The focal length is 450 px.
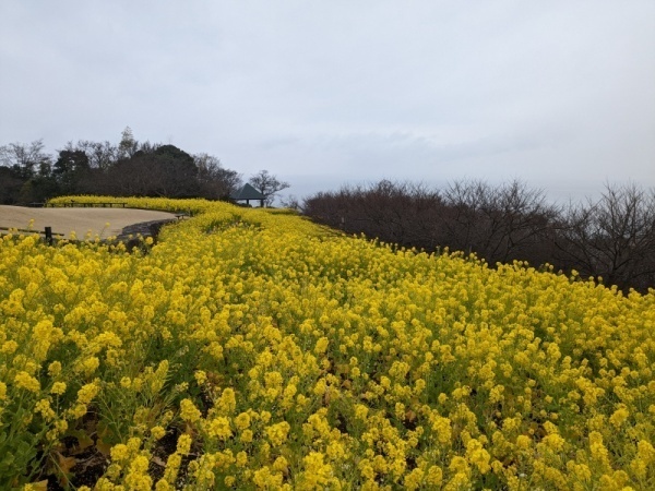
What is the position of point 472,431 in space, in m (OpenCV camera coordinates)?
(1.12, 1.44, 3.43)

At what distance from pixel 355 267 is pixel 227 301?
4282 millimetres

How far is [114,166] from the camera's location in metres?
46.6

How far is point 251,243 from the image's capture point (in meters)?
11.0

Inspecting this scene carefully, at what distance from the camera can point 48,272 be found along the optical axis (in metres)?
4.11

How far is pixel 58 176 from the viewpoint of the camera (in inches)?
1804

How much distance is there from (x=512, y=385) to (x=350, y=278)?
4589mm

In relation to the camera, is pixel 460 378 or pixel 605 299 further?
pixel 605 299

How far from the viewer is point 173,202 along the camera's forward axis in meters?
30.5

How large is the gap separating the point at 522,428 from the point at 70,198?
117ft

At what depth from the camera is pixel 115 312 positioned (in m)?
3.58

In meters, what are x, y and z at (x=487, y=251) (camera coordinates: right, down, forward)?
(6.19, 0.23, 17.23)

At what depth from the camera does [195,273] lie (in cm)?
687

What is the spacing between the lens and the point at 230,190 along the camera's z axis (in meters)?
63.3

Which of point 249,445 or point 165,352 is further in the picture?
point 165,352

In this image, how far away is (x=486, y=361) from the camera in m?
4.71

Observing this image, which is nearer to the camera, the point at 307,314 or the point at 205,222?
the point at 307,314

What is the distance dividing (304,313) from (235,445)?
3.06 metres

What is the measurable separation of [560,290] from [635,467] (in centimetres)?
563

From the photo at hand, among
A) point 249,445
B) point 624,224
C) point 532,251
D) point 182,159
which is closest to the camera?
point 249,445

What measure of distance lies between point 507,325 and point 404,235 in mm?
15241

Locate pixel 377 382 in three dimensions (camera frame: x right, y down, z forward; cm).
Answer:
(55, 151, 491)

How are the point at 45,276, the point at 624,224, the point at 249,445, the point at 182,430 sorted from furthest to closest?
1. the point at 624,224
2. the point at 45,276
3. the point at 182,430
4. the point at 249,445
